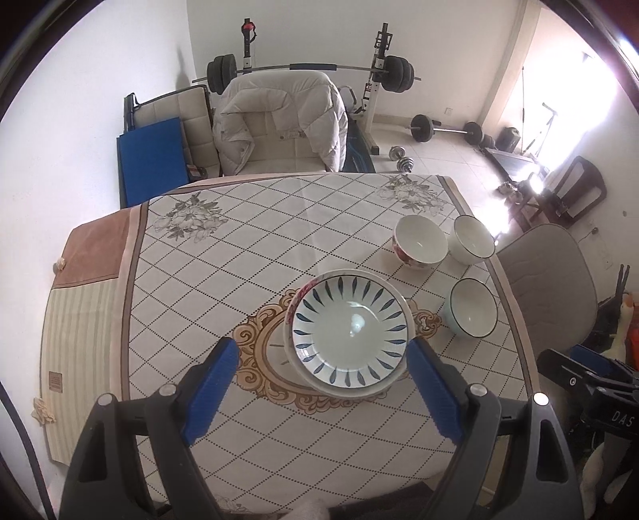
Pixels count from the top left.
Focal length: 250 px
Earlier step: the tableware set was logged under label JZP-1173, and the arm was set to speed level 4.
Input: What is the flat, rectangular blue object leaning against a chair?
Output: It looks like a plain blue board or folder.
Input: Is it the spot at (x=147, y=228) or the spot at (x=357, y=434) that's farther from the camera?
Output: The spot at (x=147, y=228), by depth.
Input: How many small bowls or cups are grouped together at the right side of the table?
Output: There are three.
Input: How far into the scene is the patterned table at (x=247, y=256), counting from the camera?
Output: Somewhere near 0.423 m.
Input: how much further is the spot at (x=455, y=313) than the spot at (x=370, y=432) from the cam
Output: The spot at (x=455, y=313) is 0.081 m farther back.
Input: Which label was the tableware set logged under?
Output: JZP-1173
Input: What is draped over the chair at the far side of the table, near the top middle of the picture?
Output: It is a puffy white jacket.
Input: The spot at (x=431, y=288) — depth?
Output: 0.416 m.
